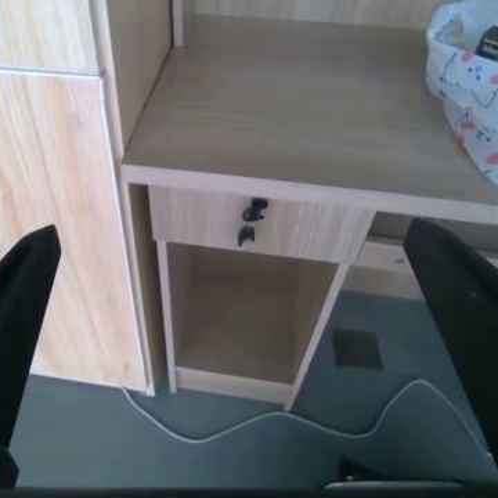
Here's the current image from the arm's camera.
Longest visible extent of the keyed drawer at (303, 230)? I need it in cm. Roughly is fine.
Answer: ~29 centimeters
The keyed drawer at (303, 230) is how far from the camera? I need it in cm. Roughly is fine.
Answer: ~60 centimeters
